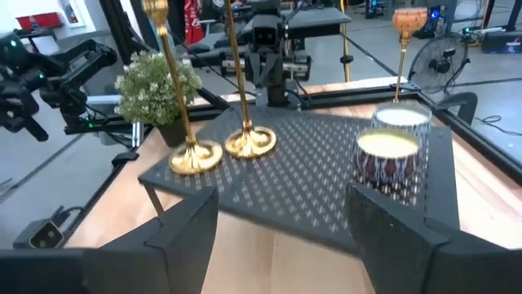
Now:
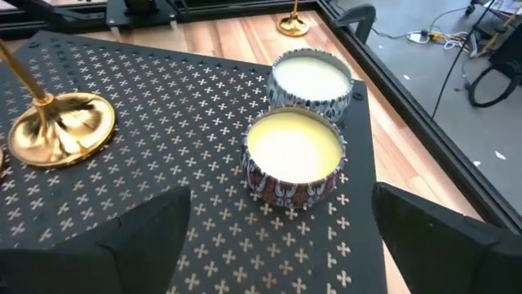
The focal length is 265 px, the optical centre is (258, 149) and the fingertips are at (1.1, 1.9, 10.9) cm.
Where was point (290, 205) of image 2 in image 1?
[384, 176]
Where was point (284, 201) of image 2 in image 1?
[380, 171]
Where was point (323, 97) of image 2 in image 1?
[408, 125]
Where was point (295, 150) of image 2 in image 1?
[387, 145]
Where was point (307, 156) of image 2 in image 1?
[396, 147]
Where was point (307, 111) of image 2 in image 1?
[396, 130]
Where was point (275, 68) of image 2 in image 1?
[376, 112]
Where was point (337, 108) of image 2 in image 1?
[419, 131]
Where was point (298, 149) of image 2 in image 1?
[389, 145]
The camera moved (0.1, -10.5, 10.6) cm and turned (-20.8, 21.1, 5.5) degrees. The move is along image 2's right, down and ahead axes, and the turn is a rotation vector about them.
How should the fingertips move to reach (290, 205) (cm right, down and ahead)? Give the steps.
In image 1: (384, 176)
Lens distortion: small
With the camera's turn undone = (384, 176) rotated by (20.8, -21.1, -5.5) degrees = (277, 72)
Shift in y = 72 − 205 = -133 px
Pixels from centre = 72 − 149 = -77 px
Depth = (focal length × move down − pixels from centre × move ahead) / shift = (265 × (-10.5) − (-77) × 10.6) / (-133) = (-2782.5 − (-816.2)) / (-133) = -1966.3 / (-133) = 14.8 cm
Right of the camera = (x − centre x) × depth / focal length = (290 − 258) × 14.8 / 265 = 1.8 cm
Down from the camera = (y − centre y) × depth / focal length = (205 − 149) × 14.8 / 265 = 3.1 cm
Offset = (right, down, depth) − fingertips = (1.8, 3.1, 14.8) − (1.1, 1.9, 10.9) = (0.7, 1.2, 3.9) cm
Between the fingers? no
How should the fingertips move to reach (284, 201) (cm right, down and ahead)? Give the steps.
In image 1: (380, 171)
Lens distortion: small
With the camera's turn undone = (380, 171) rotated by (20.8, -21.1, -5.5) degrees = (273, 67)
Shift in y = 67 − 201 = -134 px
Pixels from centre = 67 − 149 = -82 px
Depth = (focal length × move down − pixels from centre × move ahead) / shift = (265 × (-10.5) − (-82) × 10.6) / (-134) = (-2782.5 − (-869.2)) / (-134) = -1913.3 / (-134) = 14.3 cm
Right of the camera = (x − centre x) × depth / focal length = (284 − 258) × 14.3 / 265 = 1.4 cm
Down from the camera = (y − centre y) × depth / focal length = (201 − 149) × 14.3 / 265 = 2.8 cm
Offset = (right, down, depth) − fingertips = (1.4, 2.8, 14.3) − (1.1, 1.9, 10.9) = (0.3, 0.9, 3.4) cm
Between the fingers? no
